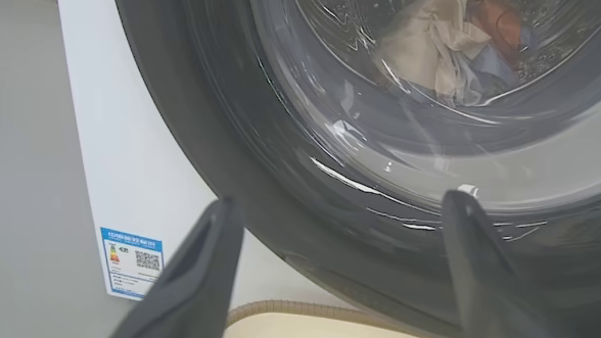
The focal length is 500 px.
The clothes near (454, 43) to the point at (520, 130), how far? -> 103 mm
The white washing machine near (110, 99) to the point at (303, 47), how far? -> 169 mm
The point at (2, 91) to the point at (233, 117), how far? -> 625 mm
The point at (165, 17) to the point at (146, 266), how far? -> 300 mm
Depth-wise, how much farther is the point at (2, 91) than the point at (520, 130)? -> 443 mm
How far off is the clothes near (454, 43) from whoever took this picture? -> 441 mm
